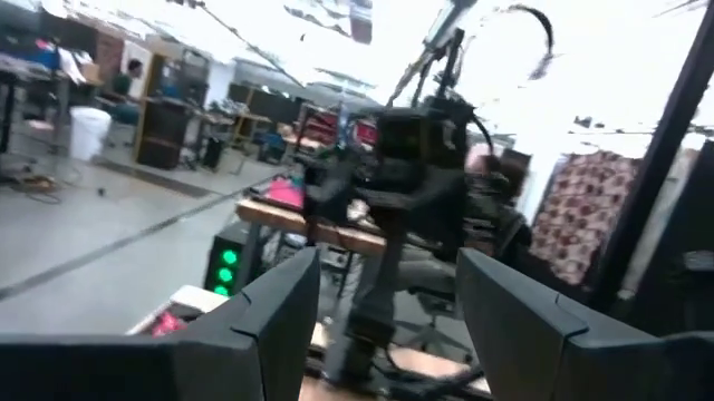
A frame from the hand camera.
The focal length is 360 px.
Of pixel x=656, y=284 and pixel x=80, y=270, the lower depth value goes to pixel x=656, y=284.
From the lens, pixel x=320, y=76 is about 5.07 m away.
Looking at pixel x=422, y=269 and pixel x=240, y=212, the one further back is pixel x=422, y=269.
